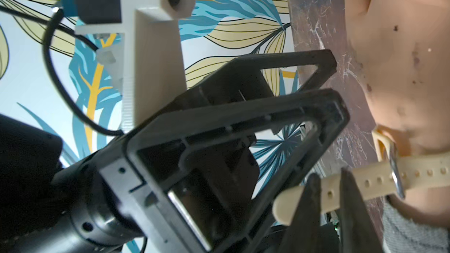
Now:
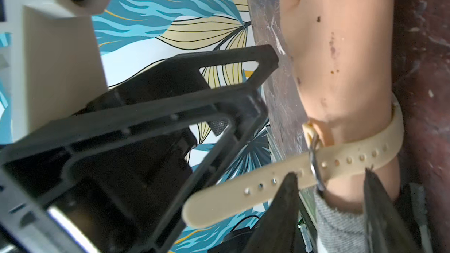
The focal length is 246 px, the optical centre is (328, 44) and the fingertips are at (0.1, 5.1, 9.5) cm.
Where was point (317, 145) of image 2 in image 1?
[396, 154]
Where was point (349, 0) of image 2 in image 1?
[438, 12]
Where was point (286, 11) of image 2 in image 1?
[352, 18]
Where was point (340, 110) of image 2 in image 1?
[420, 120]
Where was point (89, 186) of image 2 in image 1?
[195, 175]
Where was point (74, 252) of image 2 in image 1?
[185, 235]
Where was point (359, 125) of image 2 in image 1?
[439, 137]
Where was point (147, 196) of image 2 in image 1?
[236, 189]
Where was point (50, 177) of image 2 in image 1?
[167, 165]
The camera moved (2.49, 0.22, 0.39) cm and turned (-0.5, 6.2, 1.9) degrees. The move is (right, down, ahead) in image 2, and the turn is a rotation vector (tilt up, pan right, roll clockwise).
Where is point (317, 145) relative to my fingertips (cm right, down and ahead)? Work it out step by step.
Match in image 1: (396, 154)
Lens distortion: small
With the camera's turn undone = (396, 154) rotated by (0.5, -6.2, -1.9) degrees = (371, 147)
Parallax in x = 371 - 317 = 54 px
Pixels from centre = 371 - 328 = 43 px
Depth = (focal length × move right - pixels from centre × move ahead) / parallax = (246 × 2.49 - 43 × 0.39) / 54 = (612.54 - 16.77) / 54 = 595.77 / 54 = 11.0 cm
Right of the camera ≈ -0.5 cm
Down from the camera ≈ 4.2 cm
From the fingertips = (right, down, depth) - fingertips = (-0.5, 4.2, 11.0) - (0.1, 5.1, 9.5) = (-0.6, -0.9, 1.5) cm
Is that point where the fingertips would close? no
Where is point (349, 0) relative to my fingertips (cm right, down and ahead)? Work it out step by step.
Match in image 1: (438, 12)
Lens distortion: small
With the camera's turn undone = (438, 12) rotated by (0.5, -6.2, -1.9) degrees = (406, 8)
Parallax in x = 406 - 349 = 57 px
Pixels from centre = 406 - 328 = 78 px
Depth = (focal length × move right - pixels from centre × move ahead) / parallax = (246 × 2.49 - 78 × 0.39) / 57 = (612.54 - 30.42) / 57 = 582.12 / 57 = 10.2 cm
Right of the camera = (x - centre x) × depth / focal length = (349 - 328) × 10.2 / 246 = 0.9 cm
Down from the camera = (y - centre y) × depth / focal length = (0 - 44) × 10.2 / 246 = -1.8 cm
From the fingertips = (right, down, depth) - fingertips = (0.9, -1.8, 10.2) - (0.1, 5.1, 9.5) = (0.8, -6.9, 0.7) cm
Is that point where the fingertips would close? no
